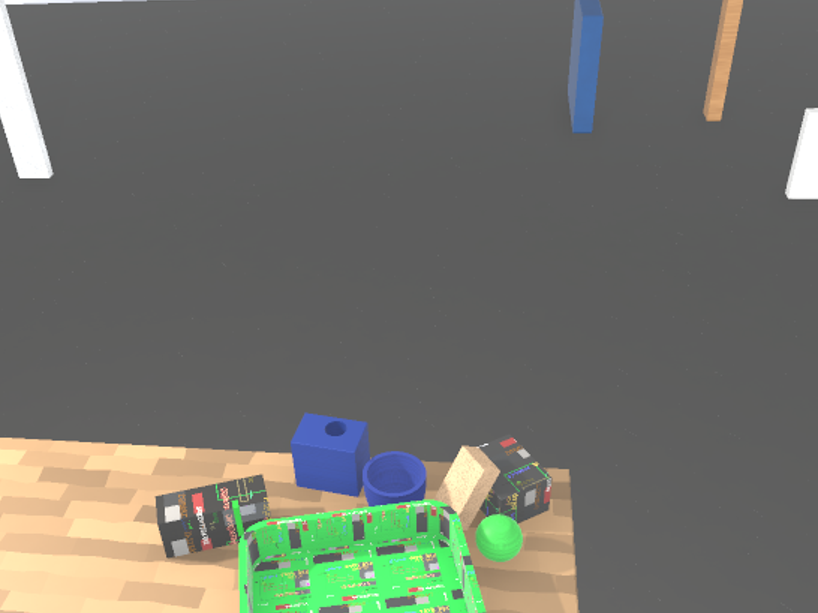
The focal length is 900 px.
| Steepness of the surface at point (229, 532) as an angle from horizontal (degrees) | 90 |
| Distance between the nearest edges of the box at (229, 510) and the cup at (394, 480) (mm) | 103 |
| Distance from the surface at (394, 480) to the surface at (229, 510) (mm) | 190 |
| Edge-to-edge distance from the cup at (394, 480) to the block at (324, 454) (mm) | 12 |
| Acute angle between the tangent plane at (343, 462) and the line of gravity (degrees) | 0 |
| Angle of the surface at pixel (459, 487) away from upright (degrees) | 30 |
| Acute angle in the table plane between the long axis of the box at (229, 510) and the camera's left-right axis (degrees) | 16 |
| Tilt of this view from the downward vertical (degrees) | 56 |
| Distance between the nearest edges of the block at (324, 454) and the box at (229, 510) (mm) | 45 |
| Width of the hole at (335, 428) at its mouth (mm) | 25 |
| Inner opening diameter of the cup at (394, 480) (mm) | 59 |
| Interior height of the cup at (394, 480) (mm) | 53 |
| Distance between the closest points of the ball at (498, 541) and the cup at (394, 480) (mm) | 67 |
